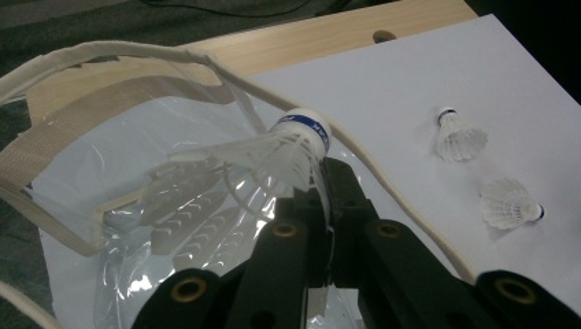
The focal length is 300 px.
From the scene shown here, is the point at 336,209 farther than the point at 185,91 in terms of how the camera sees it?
No

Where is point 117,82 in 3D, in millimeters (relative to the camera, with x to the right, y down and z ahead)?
(-132, -62, 224)

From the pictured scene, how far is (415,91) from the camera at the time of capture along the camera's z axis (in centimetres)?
46.7

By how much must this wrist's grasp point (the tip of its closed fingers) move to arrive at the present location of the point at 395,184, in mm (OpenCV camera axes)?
(128, 18, 278)

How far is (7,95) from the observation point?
7.41 inches

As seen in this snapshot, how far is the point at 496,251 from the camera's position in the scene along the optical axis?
1.234 ft

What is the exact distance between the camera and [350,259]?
81mm

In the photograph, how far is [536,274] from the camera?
1.218 ft

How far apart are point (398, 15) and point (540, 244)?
45.0 cm

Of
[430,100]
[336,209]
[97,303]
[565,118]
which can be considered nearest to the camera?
[336,209]

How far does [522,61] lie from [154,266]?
2.240 ft

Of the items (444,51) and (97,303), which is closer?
(97,303)

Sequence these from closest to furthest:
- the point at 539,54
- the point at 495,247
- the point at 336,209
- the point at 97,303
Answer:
1. the point at 336,209
2. the point at 97,303
3. the point at 495,247
4. the point at 539,54

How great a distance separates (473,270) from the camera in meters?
0.359

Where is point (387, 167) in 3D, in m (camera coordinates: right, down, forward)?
(0.129, 0.004, 0.400)

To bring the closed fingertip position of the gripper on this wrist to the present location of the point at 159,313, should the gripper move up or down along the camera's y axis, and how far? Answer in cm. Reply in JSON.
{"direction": "down", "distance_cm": 1.8}

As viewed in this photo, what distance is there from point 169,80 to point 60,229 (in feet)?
0.462

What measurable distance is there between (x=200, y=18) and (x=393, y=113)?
1206mm

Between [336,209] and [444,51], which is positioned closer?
[336,209]

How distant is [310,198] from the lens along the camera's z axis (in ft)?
0.301

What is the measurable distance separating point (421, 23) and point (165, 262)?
0.599 m

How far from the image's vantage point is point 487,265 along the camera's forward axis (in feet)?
1.198

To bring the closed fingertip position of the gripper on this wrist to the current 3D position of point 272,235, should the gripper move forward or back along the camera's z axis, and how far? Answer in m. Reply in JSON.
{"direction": "back", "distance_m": 0.042}

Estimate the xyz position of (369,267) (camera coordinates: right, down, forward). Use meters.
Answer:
(0.018, 0.024, 0.068)

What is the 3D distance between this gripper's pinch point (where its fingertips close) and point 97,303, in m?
0.286

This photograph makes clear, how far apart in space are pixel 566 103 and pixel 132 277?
2.327 feet

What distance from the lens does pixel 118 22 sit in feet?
4.094
